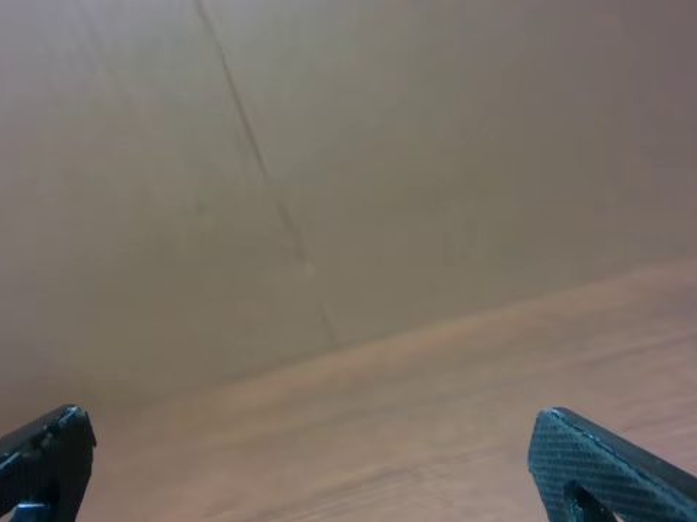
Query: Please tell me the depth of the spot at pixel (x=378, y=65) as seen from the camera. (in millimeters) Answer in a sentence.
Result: The z-distance from the camera to the spot at pixel (x=378, y=65) is 549 mm.
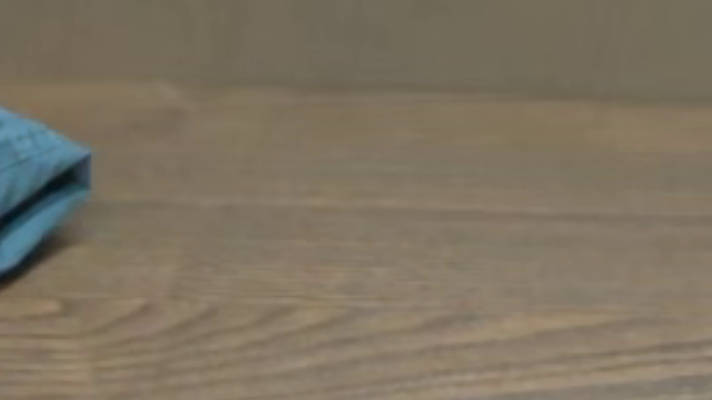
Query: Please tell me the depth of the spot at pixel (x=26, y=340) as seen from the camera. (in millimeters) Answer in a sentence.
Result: The z-distance from the camera to the spot at pixel (x=26, y=340) is 370 mm.
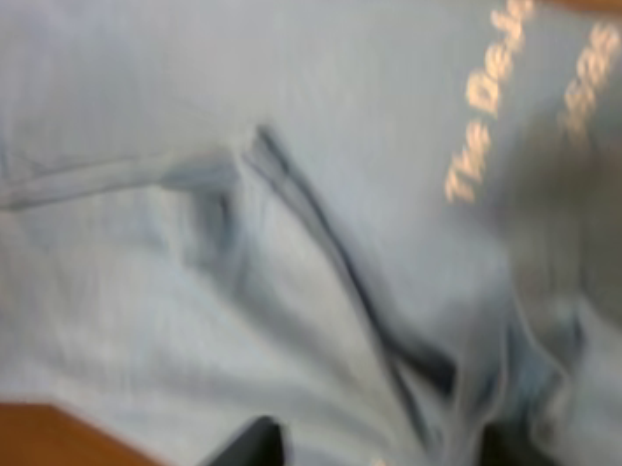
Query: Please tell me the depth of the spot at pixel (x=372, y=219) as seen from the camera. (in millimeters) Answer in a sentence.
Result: The z-distance from the camera to the spot at pixel (x=372, y=219) is 167 mm.
